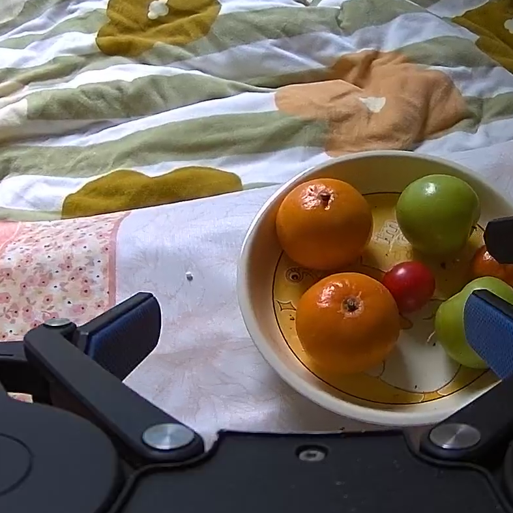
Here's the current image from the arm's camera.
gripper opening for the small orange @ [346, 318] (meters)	0.056
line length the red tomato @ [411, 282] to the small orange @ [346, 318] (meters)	0.057
